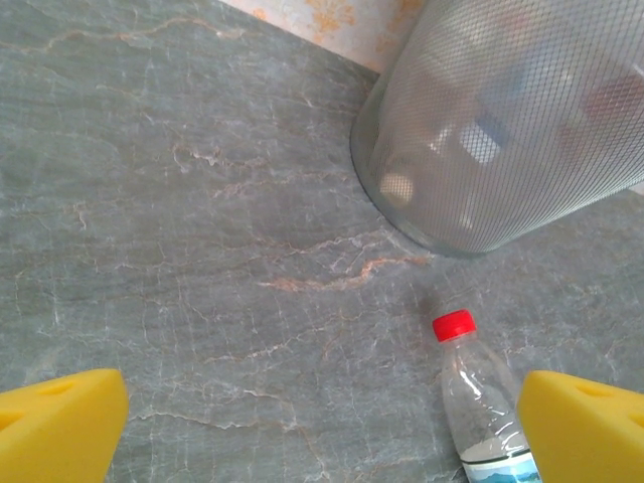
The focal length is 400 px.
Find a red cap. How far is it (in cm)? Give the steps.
Position in the image: (455, 324)
Endpoints: (434, 331), (472, 318)
Size in pixels = √((472 − 434)² + (331 − 318)²) = 40 px
Physical size ≈ 3.1 cm
Distance = focal length × physical size / size in pixels = 400 × 3.1 / 40 = 31.0 cm
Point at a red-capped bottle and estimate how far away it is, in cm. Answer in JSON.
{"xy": [479, 384], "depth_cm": 31.3}
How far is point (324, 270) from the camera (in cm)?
33.2
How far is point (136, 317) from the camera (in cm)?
25.9
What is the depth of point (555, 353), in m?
0.394
